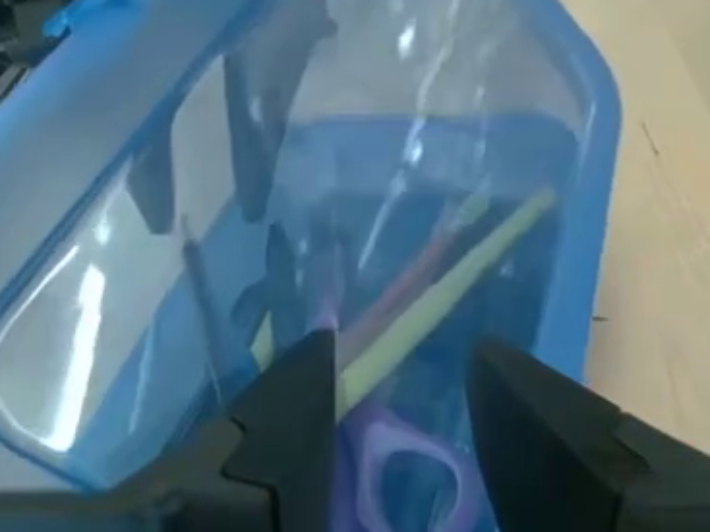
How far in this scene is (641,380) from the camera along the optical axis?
0.203 metres

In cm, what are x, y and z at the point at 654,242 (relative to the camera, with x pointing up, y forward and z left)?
(0.9, 23.6, -11.4)

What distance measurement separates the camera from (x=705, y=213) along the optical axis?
23.8cm

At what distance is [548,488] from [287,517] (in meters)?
0.033

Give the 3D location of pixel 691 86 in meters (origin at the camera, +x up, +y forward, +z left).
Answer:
(0.083, 0.288, -0.156)

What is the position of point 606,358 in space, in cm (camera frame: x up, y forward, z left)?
(-3.1, 21.1, -8.5)

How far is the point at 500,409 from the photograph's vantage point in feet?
0.295

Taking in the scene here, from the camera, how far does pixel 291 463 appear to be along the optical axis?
6.3 centimetres

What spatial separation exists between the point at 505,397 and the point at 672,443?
0.024 metres

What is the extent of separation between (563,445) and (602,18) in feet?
1.107

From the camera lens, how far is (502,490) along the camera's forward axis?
9.1 centimetres

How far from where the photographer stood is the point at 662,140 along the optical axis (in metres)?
0.270

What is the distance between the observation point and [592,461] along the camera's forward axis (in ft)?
0.211

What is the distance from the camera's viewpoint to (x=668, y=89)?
0.953ft

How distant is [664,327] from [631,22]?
20.0cm

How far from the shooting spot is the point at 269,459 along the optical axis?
0.063 m
